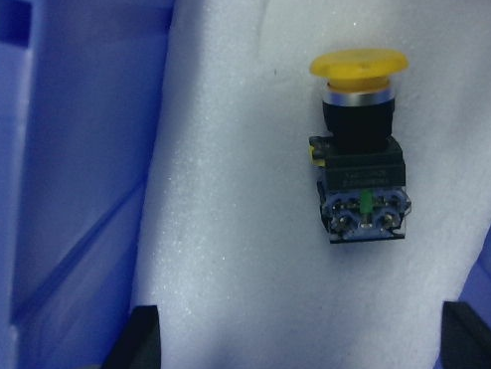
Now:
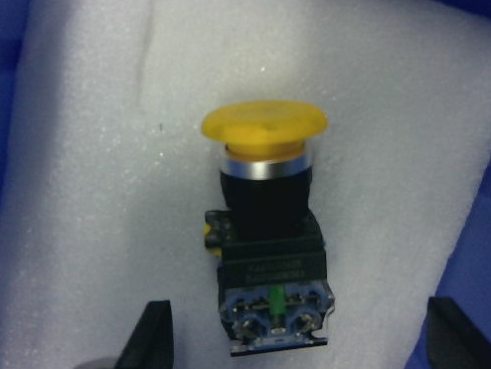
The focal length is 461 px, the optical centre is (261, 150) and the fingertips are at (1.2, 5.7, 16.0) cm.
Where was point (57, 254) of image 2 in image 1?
[197, 169]
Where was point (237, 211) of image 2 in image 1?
[335, 133]
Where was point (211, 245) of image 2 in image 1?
[316, 157]
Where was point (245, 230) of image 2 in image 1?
[342, 147]
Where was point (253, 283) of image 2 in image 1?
[348, 186]
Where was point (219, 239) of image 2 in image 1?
[322, 153]
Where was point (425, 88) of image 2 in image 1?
out of view
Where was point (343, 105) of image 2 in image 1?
[420, 52]
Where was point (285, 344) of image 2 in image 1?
[372, 236]
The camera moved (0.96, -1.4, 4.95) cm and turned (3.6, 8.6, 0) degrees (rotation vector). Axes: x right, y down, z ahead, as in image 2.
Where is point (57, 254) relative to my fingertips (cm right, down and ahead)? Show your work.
Same point in image 1: (197, 169)
Lens distortion: small
Without the rotation = (197, 169) rotated by (-3.6, -8.6, 0) degrees = (124, 199)
Shift in x = 124 - 57 = 67 px
Pixels from centre = 124 - 261 = -137 px
Depth = (focal length · move right - pixels from centre · move ahead) / shift = (461 · 0.96 - (-137) · 4.95) / 67 = (442.56 - (-678.15)) / 67 = 1120.71 / 67 = 16.7 cm
Right of the camera = (x - centre x) · depth / focal length = (57 - 261) · 16.7 / 461 = -7.4 cm
Down from the camera = (y - centre y) · depth / focal length = (254 - 150) · 16.7 / 461 = 3.8 cm
From the fingertips = (right, down, depth) - fingertips = (-7.4, 3.8, 16.7) - (1.2, 5.7, 16.0) = (-8.6, -1.9, 0.7) cm
Would the fingertips close on that exact spot? no
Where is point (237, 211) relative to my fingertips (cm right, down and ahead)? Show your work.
Same point in image 1: (335, 133)
Lens distortion: small
Without the rotation = (335, 133) rotated by (-3.6, -8.6, 0) degrees = (265, 162)
Shift in y = 162 - 211 = -49 px
Pixels from centre = 162 - 150 = 12 px
Depth = (focal length · move down - pixels from centre · move ahead) / shift = (461 · (-1.4) - 12 · 4.95) / (-49) = (-645.4 - 59.4) / (-49) = -704.8 / (-49) = 14.4 cm
Right of the camera = (x - centre x) · depth / focal length = (237 - 261) · 14.4 / 461 = -0.7 cm
Down from the camera = (y - centre y) · depth / focal length = (211 - 150) · 14.4 / 461 = 1.9 cm
From the fingertips = (right, down, depth) - fingertips = (-0.7, 1.9, 14.4) - (1.2, 5.7, 16.0) = (-1.9, -3.8, -1.6) cm
Would the fingertips close on that exact spot? no
